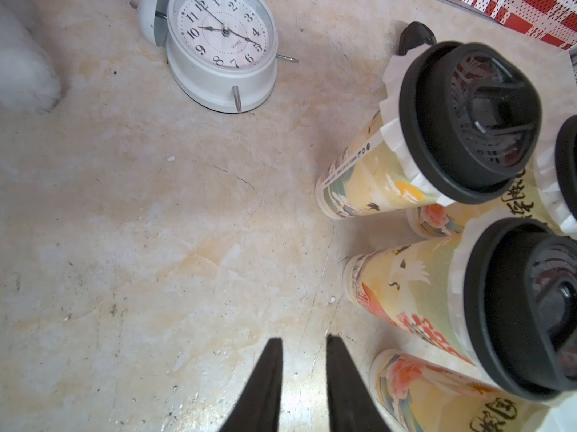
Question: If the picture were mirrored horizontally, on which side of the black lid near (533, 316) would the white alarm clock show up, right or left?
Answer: Right

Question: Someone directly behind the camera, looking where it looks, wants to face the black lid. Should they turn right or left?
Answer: Right

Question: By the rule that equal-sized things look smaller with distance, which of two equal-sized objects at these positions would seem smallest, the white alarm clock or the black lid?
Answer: The white alarm clock

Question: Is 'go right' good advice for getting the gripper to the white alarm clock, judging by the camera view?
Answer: No

